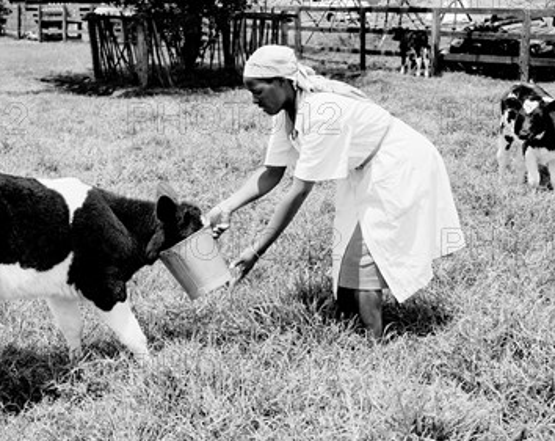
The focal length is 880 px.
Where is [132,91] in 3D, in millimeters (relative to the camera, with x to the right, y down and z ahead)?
(-2663, -2361, 16215)

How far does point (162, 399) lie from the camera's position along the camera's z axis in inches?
141

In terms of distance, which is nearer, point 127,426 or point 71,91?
point 127,426

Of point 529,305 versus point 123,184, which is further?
point 123,184

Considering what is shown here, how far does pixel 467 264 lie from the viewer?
17.7 ft

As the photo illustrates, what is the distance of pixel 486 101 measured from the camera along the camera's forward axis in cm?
1320

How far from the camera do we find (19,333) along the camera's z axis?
15.0 feet

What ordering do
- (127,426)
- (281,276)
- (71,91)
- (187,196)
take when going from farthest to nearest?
(71,91) > (187,196) > (281,276) > (127,426)

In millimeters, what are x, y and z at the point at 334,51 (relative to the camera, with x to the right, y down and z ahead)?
(1510, -4468, 23280)

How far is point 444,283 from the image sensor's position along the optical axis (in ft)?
16.8

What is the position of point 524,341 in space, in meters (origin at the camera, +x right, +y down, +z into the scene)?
(1.15, 0.56, 4.12)

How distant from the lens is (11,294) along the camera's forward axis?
3797 millimetres

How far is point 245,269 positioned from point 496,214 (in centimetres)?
321

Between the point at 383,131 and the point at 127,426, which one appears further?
the point at 383,131

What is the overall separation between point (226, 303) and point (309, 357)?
849mm

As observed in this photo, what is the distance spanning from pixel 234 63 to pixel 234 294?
1493 centimetres

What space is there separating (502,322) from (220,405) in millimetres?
1487

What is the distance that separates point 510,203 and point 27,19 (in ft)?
99.6

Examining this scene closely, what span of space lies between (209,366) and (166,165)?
193 inches

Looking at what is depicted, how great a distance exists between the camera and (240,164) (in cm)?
860

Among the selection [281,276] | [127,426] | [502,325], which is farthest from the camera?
[281,276]

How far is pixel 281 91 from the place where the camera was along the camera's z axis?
4.07 meters

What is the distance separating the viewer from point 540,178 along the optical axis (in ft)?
26.6
